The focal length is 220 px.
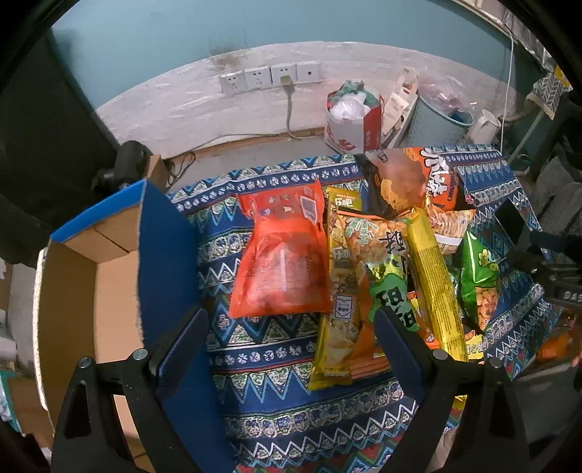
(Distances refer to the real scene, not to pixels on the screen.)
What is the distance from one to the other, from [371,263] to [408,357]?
119mm

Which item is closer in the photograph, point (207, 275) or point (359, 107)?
point (207, 275)

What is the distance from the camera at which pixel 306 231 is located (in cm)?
21.7

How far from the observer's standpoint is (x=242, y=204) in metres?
0.243

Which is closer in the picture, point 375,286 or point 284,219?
point 375,286

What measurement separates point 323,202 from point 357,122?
1.514ft

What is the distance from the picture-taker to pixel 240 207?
0.267 meters

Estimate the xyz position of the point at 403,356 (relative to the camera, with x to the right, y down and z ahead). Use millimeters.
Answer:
(45, 44, 73)

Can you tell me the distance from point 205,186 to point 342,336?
25.5 cm

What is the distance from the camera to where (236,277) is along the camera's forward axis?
0.728 ft

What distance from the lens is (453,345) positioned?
0.149m

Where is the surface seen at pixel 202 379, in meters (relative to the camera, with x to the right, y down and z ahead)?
(-0.085, 0.130, 0.177)

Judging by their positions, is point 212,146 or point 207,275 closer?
point 207,275

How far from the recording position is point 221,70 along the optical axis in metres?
0.529

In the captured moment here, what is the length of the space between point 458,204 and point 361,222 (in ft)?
0.508

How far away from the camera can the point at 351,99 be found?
55.9 cm

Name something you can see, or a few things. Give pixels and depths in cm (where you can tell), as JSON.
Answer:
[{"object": "blue patterned cloth", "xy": [276, 368], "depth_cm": 19.7}, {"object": "grey bin", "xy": [437, 120], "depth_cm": 54.0}, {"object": "white kettle", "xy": [484, 126]}, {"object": "green bag", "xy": [477, 280], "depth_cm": 19.3}, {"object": "long yellow packet", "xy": [433, 277], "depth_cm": 18.5}, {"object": "yellow bag", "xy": [340, 291], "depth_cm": 20.9}]

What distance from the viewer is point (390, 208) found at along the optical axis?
0.222 m
